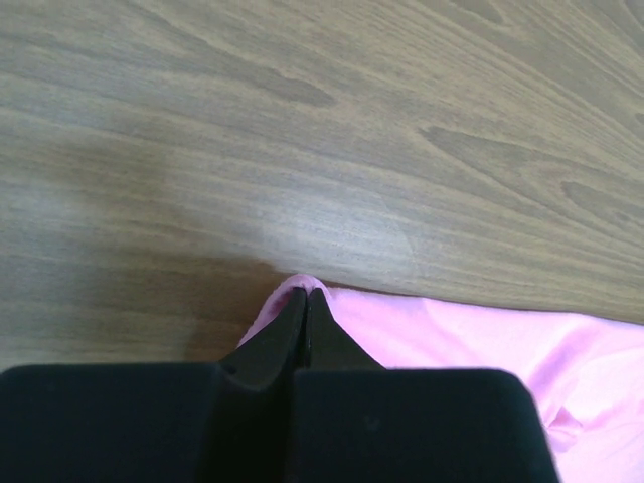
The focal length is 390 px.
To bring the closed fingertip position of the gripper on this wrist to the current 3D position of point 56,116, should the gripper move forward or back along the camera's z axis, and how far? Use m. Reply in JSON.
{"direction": "back", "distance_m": 0.019}

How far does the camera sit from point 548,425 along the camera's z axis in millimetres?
281

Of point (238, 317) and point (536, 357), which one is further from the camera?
point (536, 357)

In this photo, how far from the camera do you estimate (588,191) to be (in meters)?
0.268

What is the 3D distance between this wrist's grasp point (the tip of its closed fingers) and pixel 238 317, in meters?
0.039

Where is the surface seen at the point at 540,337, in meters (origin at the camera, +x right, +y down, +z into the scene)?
(0.145, 0.061, 0.263)

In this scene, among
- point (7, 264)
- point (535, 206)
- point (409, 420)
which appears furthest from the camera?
point (535, 206)

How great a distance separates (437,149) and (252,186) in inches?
3.96

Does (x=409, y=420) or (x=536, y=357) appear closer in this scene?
(x=409, y=420)

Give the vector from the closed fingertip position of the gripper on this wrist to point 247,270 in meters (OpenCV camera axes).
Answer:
(-0.027, -0.006, 0.018)

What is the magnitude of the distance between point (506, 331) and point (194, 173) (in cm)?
20.6

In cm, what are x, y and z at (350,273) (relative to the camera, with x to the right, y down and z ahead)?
(1.2, 1.3, 19.1)

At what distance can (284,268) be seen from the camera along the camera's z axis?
0.575ft

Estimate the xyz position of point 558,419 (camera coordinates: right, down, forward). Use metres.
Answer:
(0.171, 0.126, 0.286)

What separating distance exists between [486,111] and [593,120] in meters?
0.100

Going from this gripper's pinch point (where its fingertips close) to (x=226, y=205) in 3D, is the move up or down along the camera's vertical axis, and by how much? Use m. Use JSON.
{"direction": "up", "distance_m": 0.033}

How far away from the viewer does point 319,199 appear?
178mm

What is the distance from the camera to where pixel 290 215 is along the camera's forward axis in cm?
17.3

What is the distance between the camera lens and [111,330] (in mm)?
147

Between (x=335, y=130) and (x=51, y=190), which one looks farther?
(x=335, y=130)

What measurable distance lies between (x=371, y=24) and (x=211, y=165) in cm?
9.8

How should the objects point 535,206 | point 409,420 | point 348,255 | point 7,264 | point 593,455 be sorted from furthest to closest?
point 593,455 > point 535,206 > point 348,255 > point 7,264 > point 409,420

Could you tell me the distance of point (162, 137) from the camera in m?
0.146

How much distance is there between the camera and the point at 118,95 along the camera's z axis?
0.137 meters

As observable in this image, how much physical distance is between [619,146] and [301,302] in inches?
10.99

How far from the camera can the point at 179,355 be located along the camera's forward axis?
0.160m

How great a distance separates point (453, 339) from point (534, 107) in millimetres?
146
